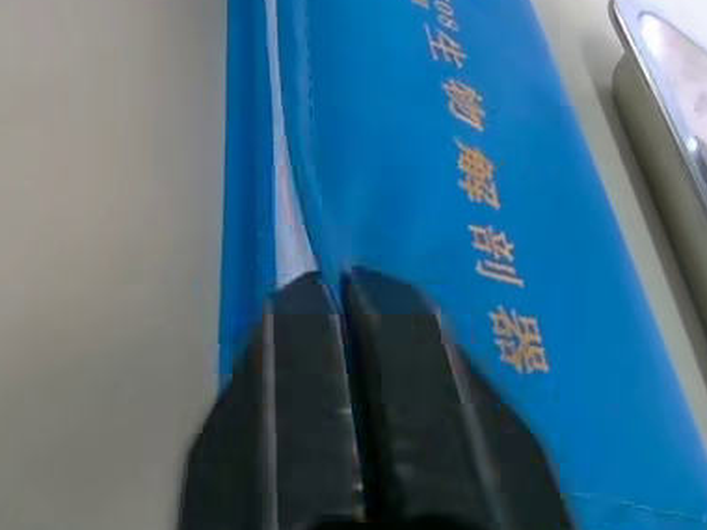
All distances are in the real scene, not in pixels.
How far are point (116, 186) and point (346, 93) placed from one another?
0.044m

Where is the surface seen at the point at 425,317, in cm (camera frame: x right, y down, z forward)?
(0.8, 0.6, 8.2)

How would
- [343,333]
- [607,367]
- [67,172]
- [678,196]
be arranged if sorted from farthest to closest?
[678,196]
[607,367]
[67,172]
[343,333]

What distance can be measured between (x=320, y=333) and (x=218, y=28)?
0.103 metres

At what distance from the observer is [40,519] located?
82mm

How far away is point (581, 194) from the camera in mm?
170

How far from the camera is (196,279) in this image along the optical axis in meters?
0.116

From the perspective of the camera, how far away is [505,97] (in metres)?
0.172

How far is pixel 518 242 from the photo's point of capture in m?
0.142

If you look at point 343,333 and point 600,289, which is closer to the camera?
point 343,333

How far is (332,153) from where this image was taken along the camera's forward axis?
0.120m

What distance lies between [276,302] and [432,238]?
4.3 cm

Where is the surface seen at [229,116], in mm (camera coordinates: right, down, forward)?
(-24, -29, 141)

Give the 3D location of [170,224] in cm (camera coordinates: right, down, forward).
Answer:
(-3.0, -0.7, 11.9)

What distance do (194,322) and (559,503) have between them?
0.063 meters

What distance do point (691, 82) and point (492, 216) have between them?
202 mm

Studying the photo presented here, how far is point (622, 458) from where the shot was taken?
0.128 metres

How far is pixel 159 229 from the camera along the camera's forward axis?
116 millimetres

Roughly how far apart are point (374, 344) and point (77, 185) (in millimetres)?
61

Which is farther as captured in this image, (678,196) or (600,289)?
(678,196)

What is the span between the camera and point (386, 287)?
9.4 cm

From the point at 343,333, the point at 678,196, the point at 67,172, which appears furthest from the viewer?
the point at 678,196

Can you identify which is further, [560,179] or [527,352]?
[560,179]
